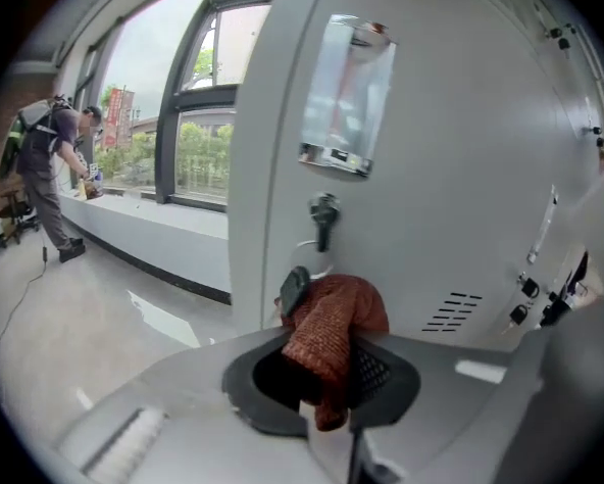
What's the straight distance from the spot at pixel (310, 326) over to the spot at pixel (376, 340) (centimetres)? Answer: 3.7 cm.
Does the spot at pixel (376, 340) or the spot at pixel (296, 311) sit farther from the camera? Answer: The spot at pixel (296, 311).
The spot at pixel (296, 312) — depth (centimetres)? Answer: 9.3 cm.
